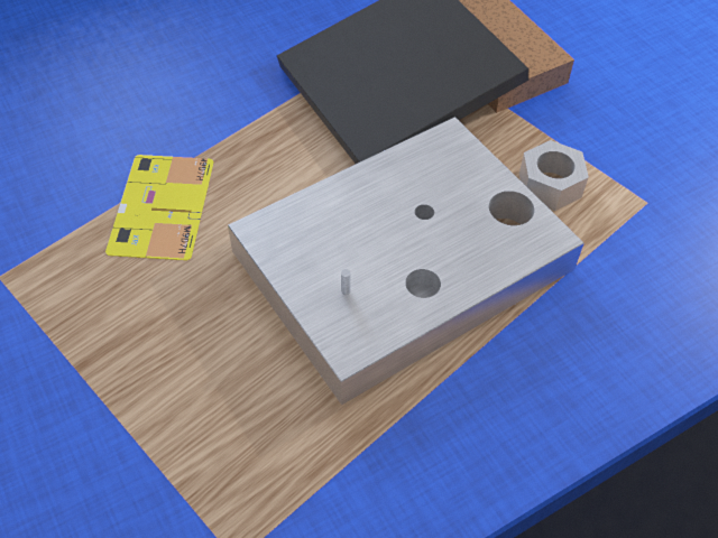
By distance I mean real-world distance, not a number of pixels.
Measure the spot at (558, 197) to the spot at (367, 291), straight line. Approx. 14.9 centimetres
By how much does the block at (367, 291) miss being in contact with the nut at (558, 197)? Approx. 1.0 centimetres
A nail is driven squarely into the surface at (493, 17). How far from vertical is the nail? Approx. 0 deg
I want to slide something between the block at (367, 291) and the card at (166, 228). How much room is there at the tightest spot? Approx. 2.5 centimetres
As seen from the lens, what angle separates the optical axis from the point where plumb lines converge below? Approx. 36 deg
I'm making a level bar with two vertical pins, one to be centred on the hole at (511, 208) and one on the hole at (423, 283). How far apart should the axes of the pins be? Approx. 8.0 centimetres
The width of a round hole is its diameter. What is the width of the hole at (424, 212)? Approx. 1.2 centimetres
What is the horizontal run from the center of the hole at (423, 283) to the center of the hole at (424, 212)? Approx. 5.3 centimetres
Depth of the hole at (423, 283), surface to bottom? Approx. 1.5 centimetres
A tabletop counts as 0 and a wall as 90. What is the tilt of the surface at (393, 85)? Approx. 11 deg
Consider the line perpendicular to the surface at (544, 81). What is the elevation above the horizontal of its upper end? Approx. 0 deg
